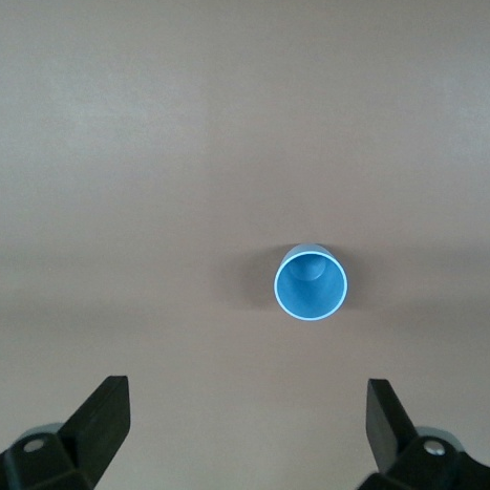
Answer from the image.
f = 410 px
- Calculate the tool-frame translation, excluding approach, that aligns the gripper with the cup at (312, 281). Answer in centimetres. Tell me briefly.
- It's 5.8cm to the right and 3.8cm down.
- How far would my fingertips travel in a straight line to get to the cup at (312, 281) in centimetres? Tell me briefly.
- About 37.4cm.
